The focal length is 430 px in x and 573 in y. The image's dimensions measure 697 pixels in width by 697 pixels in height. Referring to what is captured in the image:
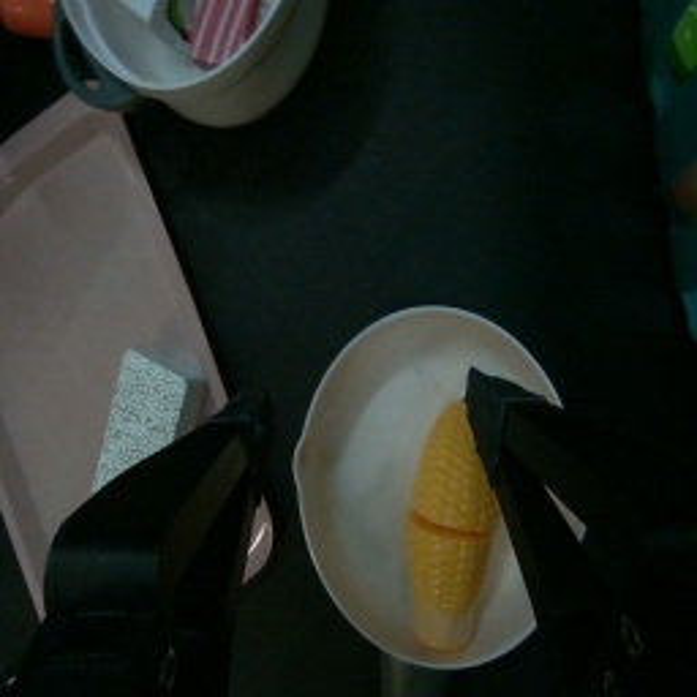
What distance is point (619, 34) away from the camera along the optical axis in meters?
0.197

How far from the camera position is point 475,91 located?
20.7 cm

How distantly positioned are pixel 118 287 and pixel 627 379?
25.5 centimetres

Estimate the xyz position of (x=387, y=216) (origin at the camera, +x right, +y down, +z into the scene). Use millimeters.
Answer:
(18, -48, 212)

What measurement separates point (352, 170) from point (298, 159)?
0.028m

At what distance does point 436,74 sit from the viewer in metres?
0.210

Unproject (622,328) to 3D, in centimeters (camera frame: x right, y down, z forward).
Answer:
(12.5, -0.6, 19.6)

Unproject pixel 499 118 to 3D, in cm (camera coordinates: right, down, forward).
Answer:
(7.2, -8.2, 20.5)

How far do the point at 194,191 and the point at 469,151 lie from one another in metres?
0.141

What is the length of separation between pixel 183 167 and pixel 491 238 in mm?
162

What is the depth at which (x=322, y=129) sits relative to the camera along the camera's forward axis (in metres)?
0.217

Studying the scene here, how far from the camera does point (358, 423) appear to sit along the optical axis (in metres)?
0.202

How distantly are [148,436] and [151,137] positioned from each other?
0.398ft

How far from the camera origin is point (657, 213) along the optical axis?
194 mm

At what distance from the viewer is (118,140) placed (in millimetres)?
224

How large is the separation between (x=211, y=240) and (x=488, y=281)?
0.141m

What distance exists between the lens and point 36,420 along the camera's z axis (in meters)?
0.235

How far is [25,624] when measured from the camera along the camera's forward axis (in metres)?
0.240
